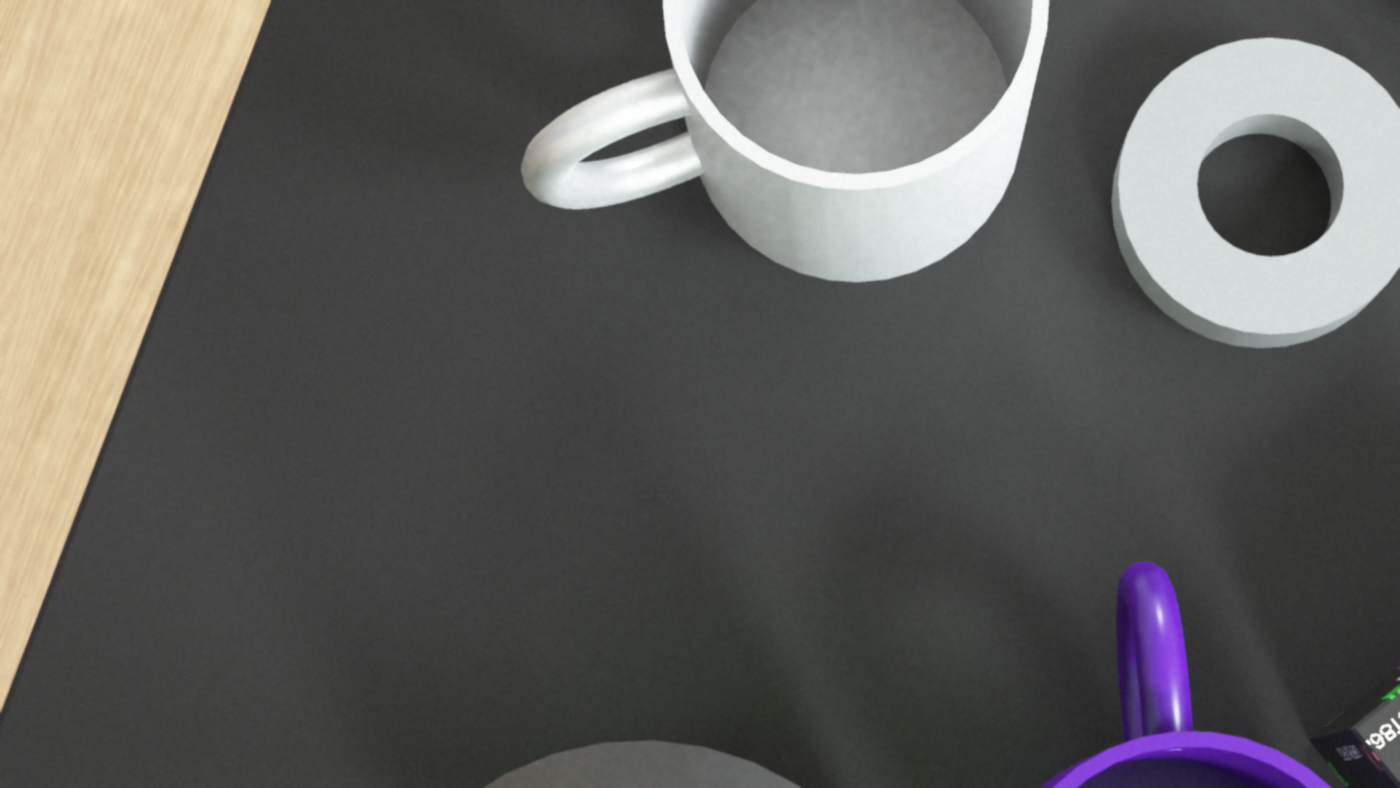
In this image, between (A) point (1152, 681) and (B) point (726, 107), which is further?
(B) point (726, 107)

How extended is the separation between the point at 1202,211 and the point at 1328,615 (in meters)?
0.09

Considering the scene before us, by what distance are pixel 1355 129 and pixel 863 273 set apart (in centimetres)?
11.2

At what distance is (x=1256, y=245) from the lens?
0.72 m

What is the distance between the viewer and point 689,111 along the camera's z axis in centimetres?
64.4

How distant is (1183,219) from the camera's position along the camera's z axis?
2.296 feet

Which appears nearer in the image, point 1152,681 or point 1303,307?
point 1152,681

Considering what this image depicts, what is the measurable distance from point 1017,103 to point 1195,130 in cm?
9.2

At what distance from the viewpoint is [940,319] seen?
719 mm

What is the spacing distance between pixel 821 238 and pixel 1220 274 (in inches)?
3.60

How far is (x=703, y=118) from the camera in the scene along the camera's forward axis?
2.056 feet

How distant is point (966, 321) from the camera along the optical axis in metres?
0.72

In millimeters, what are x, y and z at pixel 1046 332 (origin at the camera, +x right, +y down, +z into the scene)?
(78, -14, 717)

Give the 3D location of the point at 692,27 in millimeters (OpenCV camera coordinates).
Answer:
(-2, -77, 671)

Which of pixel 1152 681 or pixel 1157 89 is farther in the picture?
pixel 1157 89

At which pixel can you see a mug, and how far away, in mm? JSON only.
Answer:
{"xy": [1169, 710], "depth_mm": 635}

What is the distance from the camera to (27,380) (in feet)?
4.93

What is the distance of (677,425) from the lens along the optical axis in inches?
28.27
